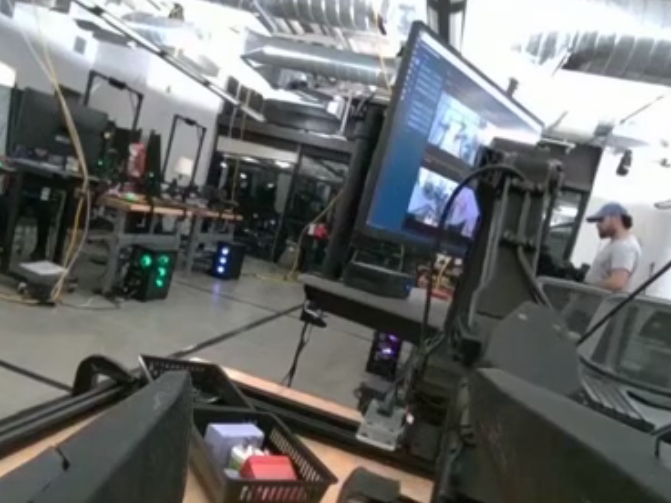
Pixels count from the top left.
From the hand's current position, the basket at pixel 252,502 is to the left.
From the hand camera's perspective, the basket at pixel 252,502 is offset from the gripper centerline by 29.4 centimetres down.
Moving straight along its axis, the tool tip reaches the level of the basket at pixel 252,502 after 31.9 centimetres.
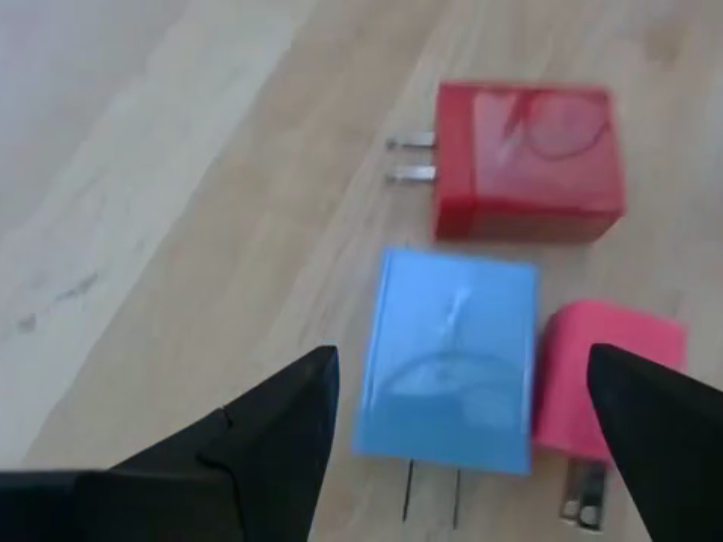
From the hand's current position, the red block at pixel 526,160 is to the right.
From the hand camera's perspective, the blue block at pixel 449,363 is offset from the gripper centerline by 1.2 centimetres down.
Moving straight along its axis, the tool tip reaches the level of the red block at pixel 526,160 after 6.2 centimetres.
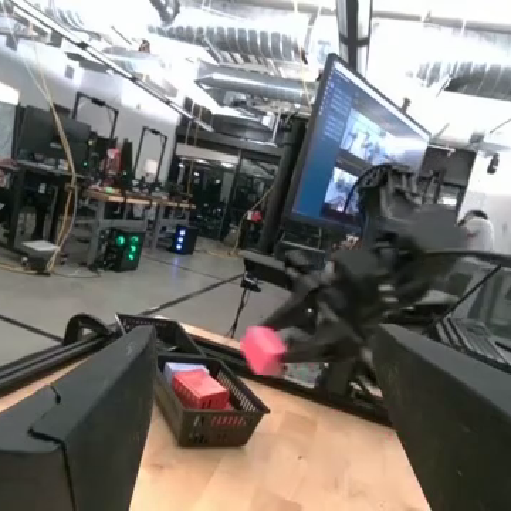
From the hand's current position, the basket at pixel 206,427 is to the left.
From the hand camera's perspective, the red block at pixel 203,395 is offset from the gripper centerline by 27.1 centimetres down.
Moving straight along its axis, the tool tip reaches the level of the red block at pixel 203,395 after 34.7 centimetres.
